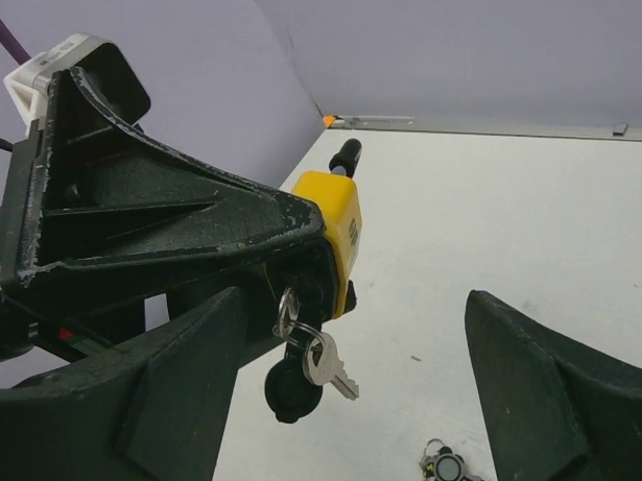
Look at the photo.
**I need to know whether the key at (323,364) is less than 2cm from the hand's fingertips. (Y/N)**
N.

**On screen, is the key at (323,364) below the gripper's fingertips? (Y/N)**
Y.

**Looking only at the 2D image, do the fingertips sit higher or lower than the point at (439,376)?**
Higher.

